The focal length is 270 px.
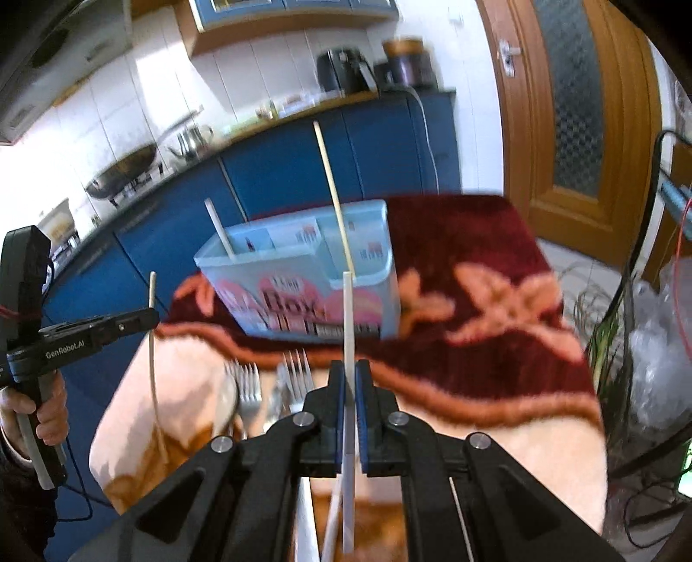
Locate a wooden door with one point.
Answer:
(575, 108)

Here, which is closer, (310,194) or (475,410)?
(475,410)

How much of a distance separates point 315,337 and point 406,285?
4.55 inches

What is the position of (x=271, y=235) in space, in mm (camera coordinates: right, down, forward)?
(-79, -68, 265)

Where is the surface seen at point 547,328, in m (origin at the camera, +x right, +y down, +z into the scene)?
(0.193, 0.028, 0.202)

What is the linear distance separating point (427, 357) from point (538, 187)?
1.304 m

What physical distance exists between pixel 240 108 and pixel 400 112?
2.455 ft

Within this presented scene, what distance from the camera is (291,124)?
0.708 metres

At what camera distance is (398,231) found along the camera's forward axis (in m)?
0.376

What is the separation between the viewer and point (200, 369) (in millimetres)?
275

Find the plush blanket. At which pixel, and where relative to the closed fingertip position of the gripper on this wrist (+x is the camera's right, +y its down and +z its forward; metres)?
(476, 311), offset (0.133, -0.024, 0.124)

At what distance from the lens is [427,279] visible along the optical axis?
0.290 meters

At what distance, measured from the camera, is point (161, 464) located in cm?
18.8

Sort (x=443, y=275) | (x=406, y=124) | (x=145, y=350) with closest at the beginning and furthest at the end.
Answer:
(x=443, y=275)
(x=145, y=350)
(x=406, y=124)

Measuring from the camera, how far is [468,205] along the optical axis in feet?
1.284

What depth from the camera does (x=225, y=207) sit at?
71.2 centimetres

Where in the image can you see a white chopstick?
(348, 311)

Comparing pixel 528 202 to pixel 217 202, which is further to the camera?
pixel 528 202

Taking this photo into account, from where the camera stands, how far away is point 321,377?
231 mm

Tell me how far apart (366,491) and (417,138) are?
1.313 metres
